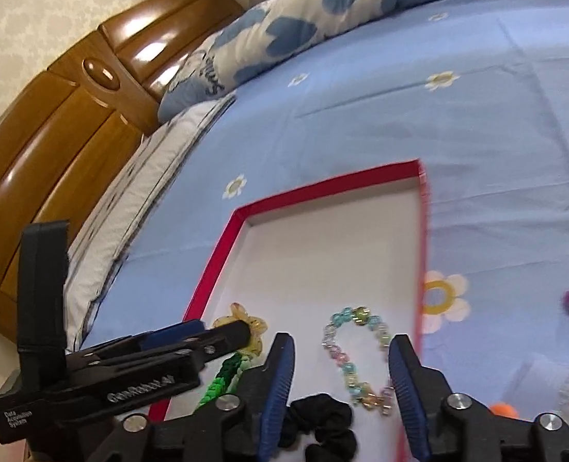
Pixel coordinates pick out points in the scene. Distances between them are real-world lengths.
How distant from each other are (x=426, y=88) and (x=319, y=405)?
371 millimetres

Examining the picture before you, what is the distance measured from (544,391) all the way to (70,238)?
110.4 centimetres

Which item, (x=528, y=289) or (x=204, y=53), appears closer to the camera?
(x=528, y=289)

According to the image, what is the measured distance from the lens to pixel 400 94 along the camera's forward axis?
369 millimetres

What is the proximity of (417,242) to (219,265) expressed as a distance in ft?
0.663

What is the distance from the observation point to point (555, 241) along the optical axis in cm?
15.2

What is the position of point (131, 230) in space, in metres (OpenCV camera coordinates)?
(-0.322, -0.007, 0.617)

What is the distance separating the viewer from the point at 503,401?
11.9 centimetres

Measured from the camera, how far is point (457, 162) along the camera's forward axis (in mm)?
246

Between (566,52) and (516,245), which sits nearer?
(516,245)

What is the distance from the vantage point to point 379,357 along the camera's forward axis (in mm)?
182

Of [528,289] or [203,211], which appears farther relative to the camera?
[203,211]

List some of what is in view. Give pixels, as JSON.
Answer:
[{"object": "black scrunchie", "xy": [304, 447]}]

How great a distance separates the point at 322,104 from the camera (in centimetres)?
47.7

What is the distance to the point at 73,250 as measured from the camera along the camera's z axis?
743 millimetres

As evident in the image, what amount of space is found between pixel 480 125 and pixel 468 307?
0.193 m

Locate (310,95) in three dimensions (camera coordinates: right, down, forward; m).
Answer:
(0.039, -0.242, 0.530)

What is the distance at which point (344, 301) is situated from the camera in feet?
0.748
